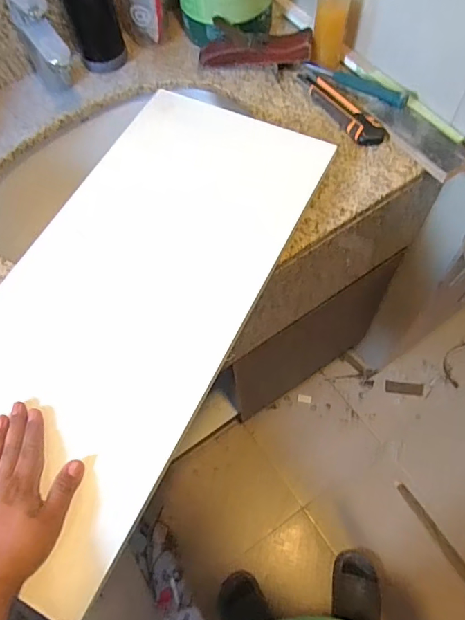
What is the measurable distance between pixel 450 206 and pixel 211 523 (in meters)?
1.049

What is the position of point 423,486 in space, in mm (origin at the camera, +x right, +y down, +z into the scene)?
(548, 504, 1305)

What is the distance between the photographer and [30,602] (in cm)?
43.0

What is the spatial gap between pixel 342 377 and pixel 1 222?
42.69 inches

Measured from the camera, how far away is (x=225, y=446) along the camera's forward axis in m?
1.380

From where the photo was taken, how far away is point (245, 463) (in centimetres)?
138.0

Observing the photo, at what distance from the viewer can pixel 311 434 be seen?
1.409 metres

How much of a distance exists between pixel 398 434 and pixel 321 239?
944 mm

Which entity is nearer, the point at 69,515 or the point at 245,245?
the point at 69,515

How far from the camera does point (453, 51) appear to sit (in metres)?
0.637

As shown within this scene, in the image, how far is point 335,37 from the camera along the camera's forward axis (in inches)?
29.09

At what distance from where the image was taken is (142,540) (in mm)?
1261

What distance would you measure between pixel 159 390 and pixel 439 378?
1.158m

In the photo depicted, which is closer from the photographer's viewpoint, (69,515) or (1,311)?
(69,515)

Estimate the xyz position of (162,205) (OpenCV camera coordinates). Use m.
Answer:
(-0.100, -0.151, 0.656)

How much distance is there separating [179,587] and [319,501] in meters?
0.455

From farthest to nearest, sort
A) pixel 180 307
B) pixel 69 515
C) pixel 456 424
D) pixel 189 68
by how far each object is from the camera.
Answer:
pixel 456 424
pixel 189 68
pixel 180 307
pixel 69 515

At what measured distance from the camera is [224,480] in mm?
1356

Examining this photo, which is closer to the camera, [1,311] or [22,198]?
[1,311]

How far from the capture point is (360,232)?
717 mm

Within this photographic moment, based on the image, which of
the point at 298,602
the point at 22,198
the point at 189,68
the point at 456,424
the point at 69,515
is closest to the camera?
the point at 69,515

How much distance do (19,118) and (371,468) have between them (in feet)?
4.105

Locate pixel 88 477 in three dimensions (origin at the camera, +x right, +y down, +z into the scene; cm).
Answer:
(-15.1, 17.7, 47.9)
